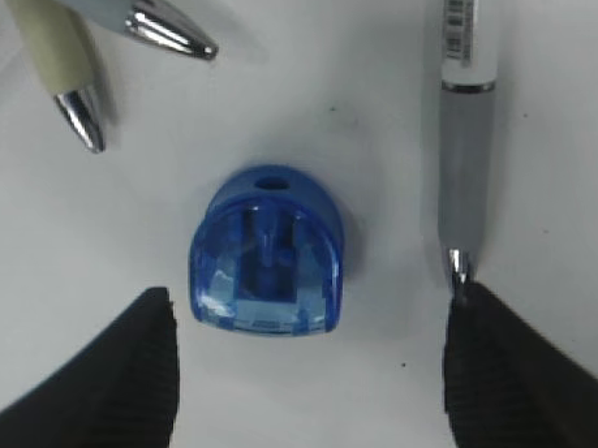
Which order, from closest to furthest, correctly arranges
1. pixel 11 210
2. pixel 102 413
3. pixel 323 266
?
pixel 102 413
pixel 323 266
pixel 11 210

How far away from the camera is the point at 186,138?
15.6 centimetres

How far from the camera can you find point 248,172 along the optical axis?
155 millimetres

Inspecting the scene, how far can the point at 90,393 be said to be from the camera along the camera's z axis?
85 mm

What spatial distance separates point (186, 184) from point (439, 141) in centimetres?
6.3

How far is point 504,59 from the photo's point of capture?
13.9cm

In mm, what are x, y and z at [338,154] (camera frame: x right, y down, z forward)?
(9, -17, 154)

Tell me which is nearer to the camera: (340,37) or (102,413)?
(102,413)

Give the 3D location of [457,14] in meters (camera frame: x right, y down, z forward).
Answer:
(0.032, -0.043, 0.127)

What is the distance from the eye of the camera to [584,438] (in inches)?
2.84

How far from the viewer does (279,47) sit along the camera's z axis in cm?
14.3

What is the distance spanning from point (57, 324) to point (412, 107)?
11.6cm

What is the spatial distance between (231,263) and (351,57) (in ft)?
0.18

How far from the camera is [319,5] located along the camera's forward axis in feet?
0.45

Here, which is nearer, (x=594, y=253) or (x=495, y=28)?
(x=495, y=28)

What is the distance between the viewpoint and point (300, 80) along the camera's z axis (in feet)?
0.48

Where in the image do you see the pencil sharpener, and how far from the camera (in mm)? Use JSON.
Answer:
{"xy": [266, 253], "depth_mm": 149}
